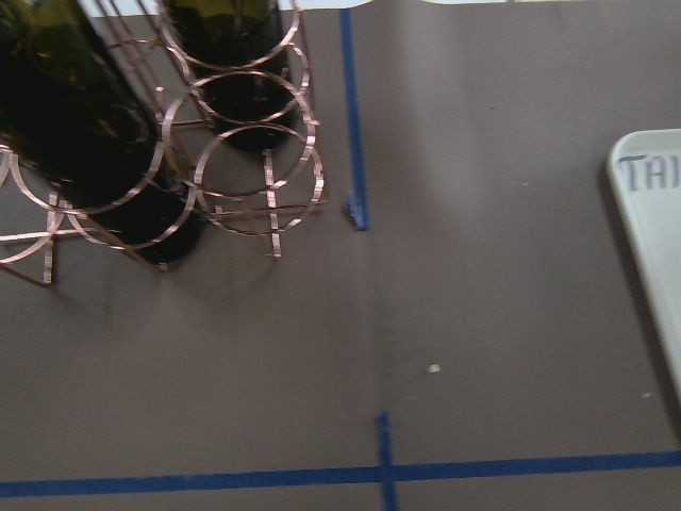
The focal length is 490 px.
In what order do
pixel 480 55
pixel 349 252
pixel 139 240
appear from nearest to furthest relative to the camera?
pixel 139 240 < pixel 349 252 < pixel 480 55

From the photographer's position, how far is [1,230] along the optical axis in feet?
1.25

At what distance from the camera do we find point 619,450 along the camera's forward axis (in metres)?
0.33

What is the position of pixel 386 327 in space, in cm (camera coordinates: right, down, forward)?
(3.3, 5.0, 35.9)

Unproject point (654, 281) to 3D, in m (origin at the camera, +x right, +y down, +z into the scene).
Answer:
(0.236, 0.017, 0.371)

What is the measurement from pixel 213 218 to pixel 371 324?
144mm

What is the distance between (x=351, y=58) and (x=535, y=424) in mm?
330

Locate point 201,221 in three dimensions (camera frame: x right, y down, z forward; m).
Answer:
(-0.108, -0.028, 0.385)

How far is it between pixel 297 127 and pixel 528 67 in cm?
21.0

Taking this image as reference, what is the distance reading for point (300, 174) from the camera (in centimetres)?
39.9

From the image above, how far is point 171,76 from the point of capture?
427mm

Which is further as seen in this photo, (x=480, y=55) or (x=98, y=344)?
(x=480, y=55)

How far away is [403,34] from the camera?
0.44 metres

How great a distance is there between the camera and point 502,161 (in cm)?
40.4

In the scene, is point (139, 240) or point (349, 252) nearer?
point (139, 240)

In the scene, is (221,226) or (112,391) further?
(221,226)

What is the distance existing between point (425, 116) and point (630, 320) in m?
0.22

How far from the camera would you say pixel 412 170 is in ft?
1.31

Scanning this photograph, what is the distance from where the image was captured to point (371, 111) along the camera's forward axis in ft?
1.37

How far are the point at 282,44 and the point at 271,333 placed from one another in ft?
0.66

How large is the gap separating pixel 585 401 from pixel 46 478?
0.37 m

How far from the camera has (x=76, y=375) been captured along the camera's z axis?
1.137 feet

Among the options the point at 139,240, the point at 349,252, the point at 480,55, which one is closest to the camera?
the point at 139,240
